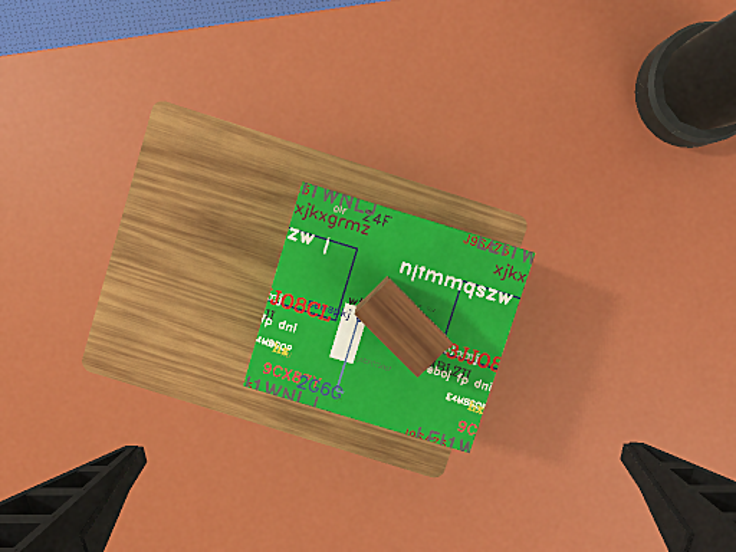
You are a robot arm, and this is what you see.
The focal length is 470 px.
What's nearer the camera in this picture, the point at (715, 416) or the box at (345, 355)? The box at (345, 355).
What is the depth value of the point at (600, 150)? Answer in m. 0.377m.
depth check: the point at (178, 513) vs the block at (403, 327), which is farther The point at (178, 513).
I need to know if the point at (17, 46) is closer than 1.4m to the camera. Yes.
